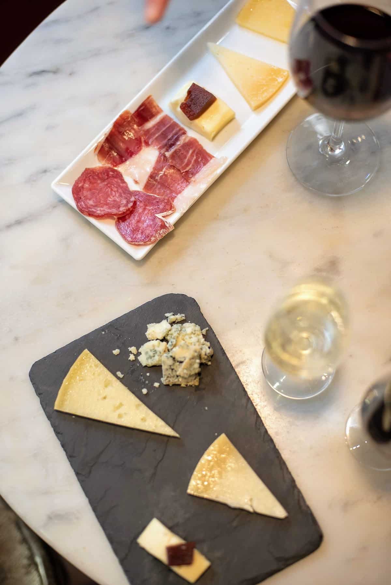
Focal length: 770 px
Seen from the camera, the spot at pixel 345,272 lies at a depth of 25.0 inches.
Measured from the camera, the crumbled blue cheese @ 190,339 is 24.2 inches away.
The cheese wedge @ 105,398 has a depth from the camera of 24.2 inches.
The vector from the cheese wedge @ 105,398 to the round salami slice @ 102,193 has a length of 7.0 inches.
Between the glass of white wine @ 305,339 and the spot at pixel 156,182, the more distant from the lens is the spot at pixel 156,182.
